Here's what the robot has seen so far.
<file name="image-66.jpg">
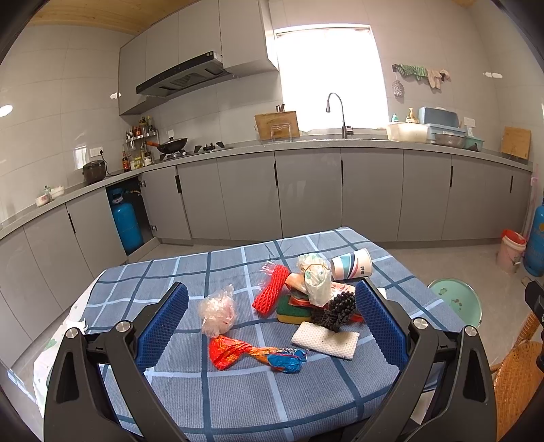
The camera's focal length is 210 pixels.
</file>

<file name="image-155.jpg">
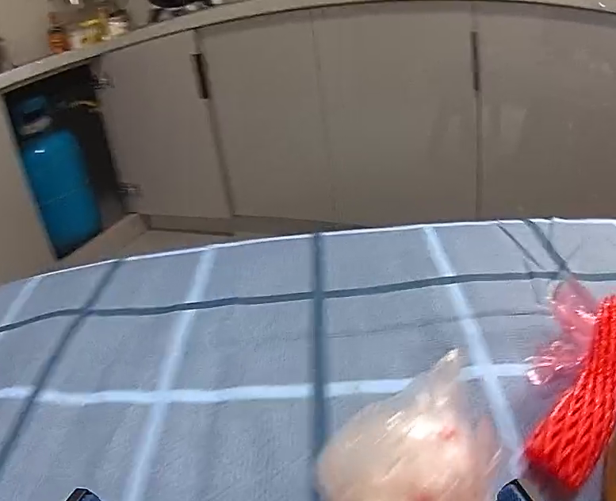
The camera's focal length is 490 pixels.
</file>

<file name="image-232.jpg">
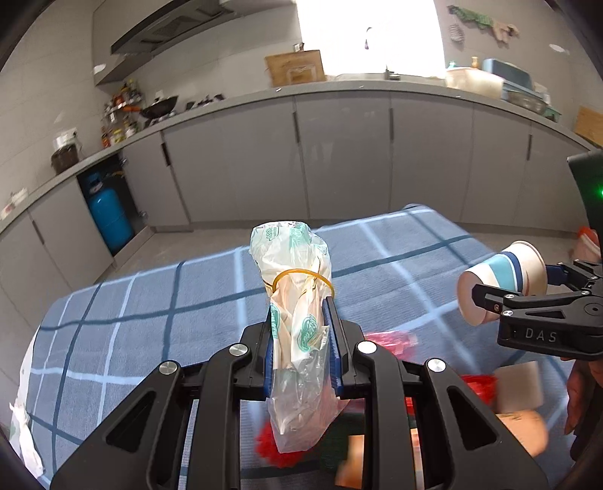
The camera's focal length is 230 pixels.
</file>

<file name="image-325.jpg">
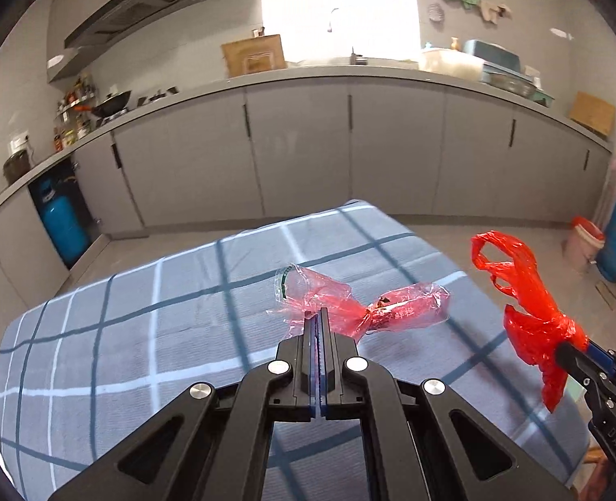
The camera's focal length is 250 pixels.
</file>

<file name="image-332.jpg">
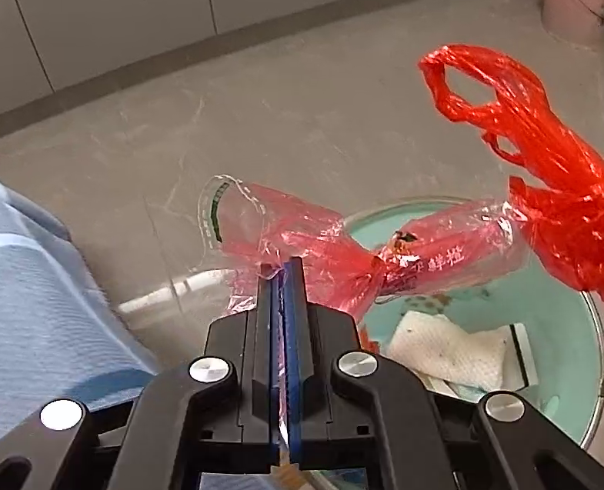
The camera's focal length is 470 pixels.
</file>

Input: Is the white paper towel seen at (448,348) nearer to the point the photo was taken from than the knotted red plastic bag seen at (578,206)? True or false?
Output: False
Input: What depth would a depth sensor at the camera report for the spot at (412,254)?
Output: 15.9 centimetres
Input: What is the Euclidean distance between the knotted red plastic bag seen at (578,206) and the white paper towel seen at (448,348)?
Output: 22.6 centimetres
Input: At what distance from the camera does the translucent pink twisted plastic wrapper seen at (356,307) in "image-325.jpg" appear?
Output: 14.4 centimetres
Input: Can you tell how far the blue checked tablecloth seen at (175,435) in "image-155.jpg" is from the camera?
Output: 27.2 centimetres
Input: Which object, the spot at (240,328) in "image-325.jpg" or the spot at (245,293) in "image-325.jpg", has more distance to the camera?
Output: The spot at (245,293) in "image-325.jpg"
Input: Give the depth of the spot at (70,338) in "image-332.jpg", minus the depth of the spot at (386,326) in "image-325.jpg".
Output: 3.4 centimetres
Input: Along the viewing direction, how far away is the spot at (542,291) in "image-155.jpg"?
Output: 35.2 centimetres
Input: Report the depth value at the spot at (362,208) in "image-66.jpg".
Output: 130.8 centimetres
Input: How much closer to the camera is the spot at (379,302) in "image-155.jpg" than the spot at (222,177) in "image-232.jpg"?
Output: 83.8 centimetres
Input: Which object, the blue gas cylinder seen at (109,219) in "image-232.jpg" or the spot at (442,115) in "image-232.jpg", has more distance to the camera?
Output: The blue gas cylinder seen at (109,219) in "image-232.jpg"
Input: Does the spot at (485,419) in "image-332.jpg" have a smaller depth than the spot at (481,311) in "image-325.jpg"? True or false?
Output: True
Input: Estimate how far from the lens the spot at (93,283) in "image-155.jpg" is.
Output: 46.0 centimetres
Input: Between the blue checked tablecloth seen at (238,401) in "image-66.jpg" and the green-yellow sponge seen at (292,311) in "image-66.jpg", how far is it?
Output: 19.1 centimetres
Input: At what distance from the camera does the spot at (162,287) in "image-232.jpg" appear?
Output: 32.1 centimetres
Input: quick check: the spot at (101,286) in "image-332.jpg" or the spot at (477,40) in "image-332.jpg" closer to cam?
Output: The spot at (101,286) in "image-332.jpg"
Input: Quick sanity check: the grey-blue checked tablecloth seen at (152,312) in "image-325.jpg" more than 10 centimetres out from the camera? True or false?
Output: True
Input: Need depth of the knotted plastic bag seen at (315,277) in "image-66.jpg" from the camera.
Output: 32.9 centimetres
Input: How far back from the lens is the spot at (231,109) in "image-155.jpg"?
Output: 147.6 centimetres
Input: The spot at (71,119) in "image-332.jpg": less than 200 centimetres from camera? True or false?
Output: True
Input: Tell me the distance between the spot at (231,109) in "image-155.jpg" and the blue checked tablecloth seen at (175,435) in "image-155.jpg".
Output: 133.5 centimetres
